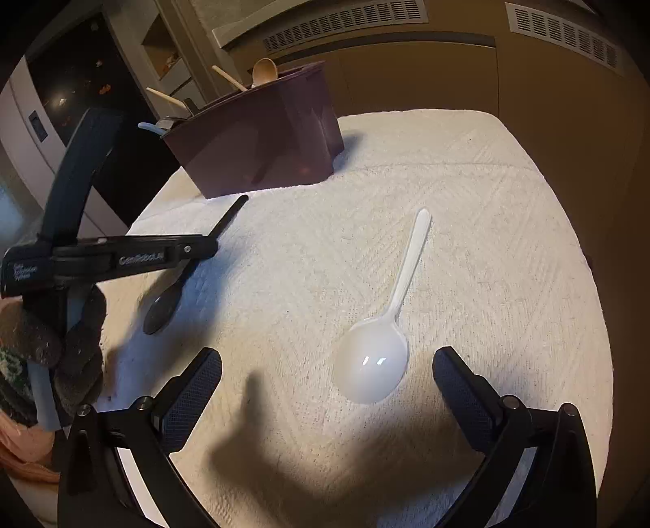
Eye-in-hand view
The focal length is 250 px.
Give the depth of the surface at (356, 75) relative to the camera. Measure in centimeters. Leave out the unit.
55.2
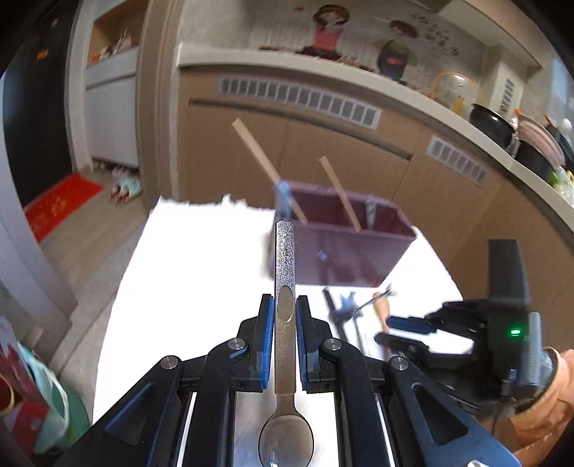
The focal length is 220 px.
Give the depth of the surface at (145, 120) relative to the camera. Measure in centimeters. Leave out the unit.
67.2
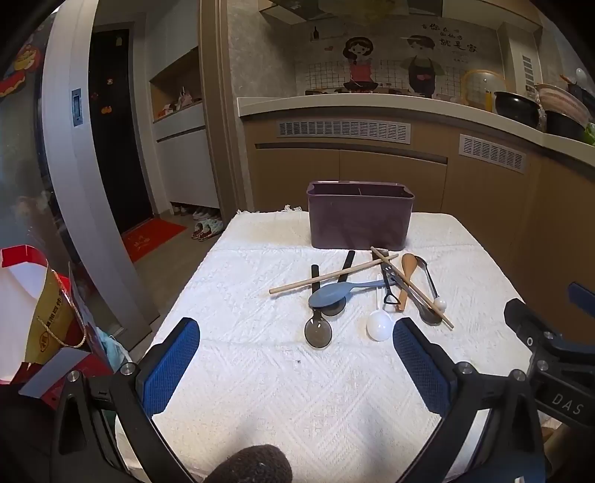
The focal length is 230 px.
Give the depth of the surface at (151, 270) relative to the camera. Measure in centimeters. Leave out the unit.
129.5
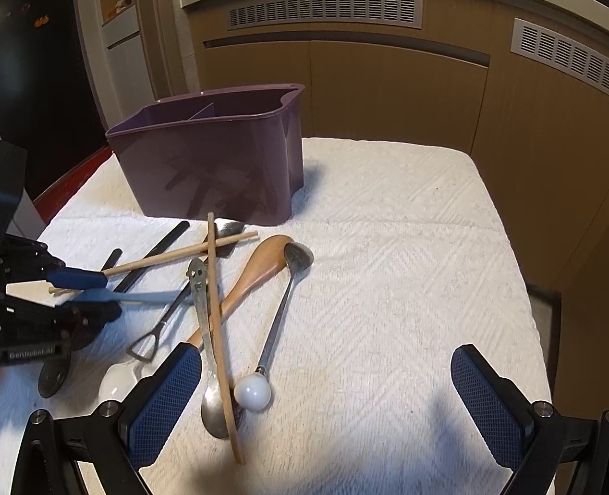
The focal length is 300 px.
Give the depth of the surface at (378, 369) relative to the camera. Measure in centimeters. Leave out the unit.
17.0
